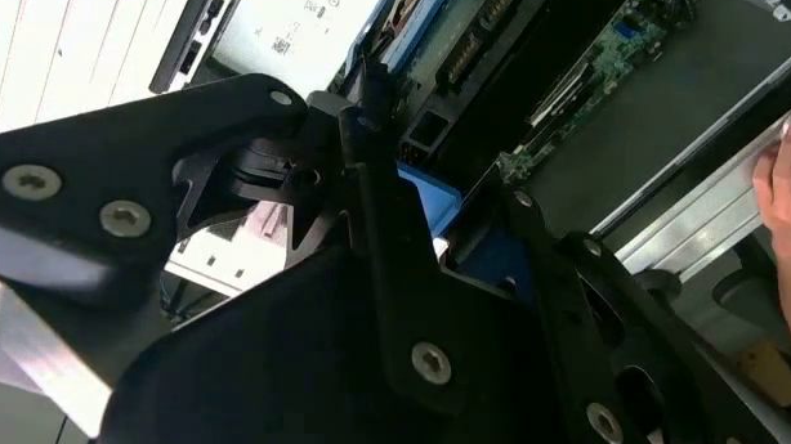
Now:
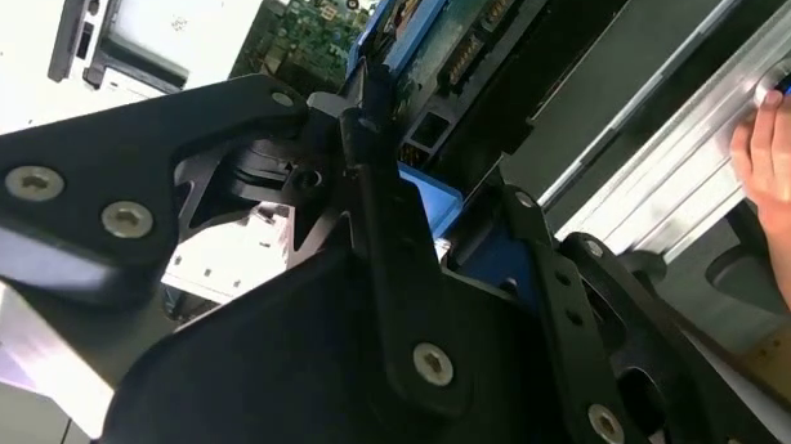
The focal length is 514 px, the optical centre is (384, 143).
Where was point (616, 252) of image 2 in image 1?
[634, 271]
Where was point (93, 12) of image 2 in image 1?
[203, 31]
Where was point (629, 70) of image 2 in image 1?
[689, 109]
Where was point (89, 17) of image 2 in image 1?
[199, 36]
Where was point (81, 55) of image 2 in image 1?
[184, 71]
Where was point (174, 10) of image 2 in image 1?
[277, 33]
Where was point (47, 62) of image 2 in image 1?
[151, 76]
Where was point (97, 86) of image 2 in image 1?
hidden
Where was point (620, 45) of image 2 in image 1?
[676, 84]
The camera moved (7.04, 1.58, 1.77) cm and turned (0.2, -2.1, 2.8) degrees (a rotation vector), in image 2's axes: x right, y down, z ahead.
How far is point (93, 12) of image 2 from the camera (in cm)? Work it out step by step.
Same point in image 1: (203, 31)
Lens distortion: small
Corrected for the turn = (203, 31) rotated by (-0.2, 2.1, -2.8) degrees = (219, 43)
Shift in x = 219 − 93 = 126 px
Pixels from centre = 219 − 384 = -165 px
Depth = (focal length × move right − pixels from centre × move ahead) / shift = (514 × 7.04 − (-165) × 1.77) / 126 = (3618.56 − (-292.05)) / 126 = 3910.61 / 126 = 31.0 cm
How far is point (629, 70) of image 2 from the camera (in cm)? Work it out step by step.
Same point in image 1: (689, 109)
Lens distortion: small
Corrected for the turn = (689, 109) rotated by (-0.2, 2.1, -2.8) degrees = (713, 94)
Shift in x = 713 − 629 = 84 px
Pixels from centre = 713 − 384 = 329 px
Depth = (focal length × move right − pixels from centre × move ahead) / shift = (514 × 7.04 − 329 × 1.77) / 84 = (3618.56 − 582.33) / 84 = 3036.23 / 84 = 36.1 cm
